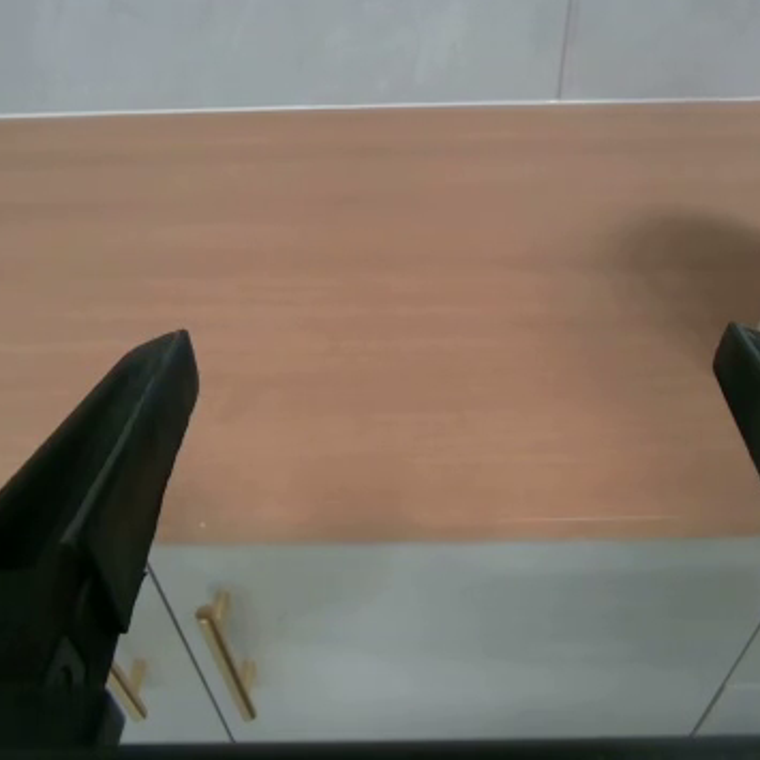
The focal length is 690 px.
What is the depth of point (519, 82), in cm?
81.1
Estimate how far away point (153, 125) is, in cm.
78.5
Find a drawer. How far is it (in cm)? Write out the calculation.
Location: (414, 641)
Endpoints: (188, 644), (747, 636)
Size in pixels = √((747 - 188)² + (644 - 636)²) = 559 px
Actual size ≈ 40.1 cm
Distance = focal length · actual size / size in pixels = 690 · 40.1 / 559 = 49.5 cm
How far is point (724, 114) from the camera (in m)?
0.800
